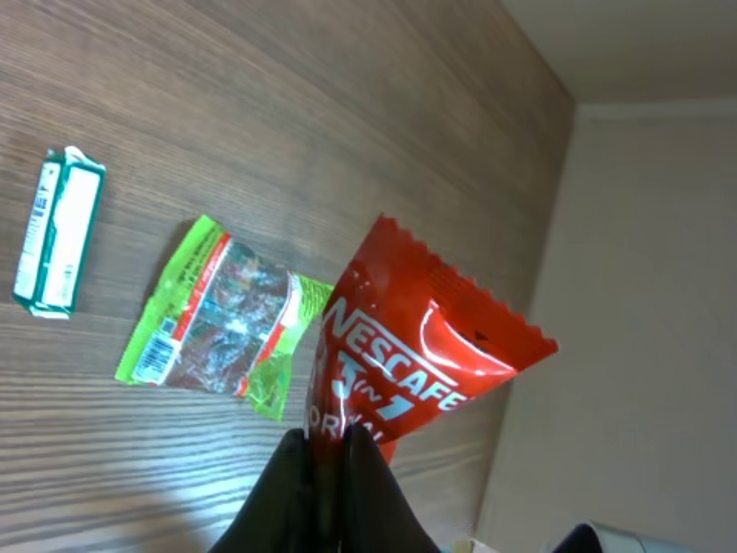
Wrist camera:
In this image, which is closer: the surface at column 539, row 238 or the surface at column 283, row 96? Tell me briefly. Closer: the surface at column 283, row 96
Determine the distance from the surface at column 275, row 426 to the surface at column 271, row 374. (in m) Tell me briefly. Estimated: 0.10m.
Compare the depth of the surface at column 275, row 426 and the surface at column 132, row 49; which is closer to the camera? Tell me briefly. The surface at column 132, row 49 is closer to the camera.
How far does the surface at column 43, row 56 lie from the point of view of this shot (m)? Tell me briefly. 0.29m from the camera.
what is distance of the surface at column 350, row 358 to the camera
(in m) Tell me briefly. 0.10m, roughly.
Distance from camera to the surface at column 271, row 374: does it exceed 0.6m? no
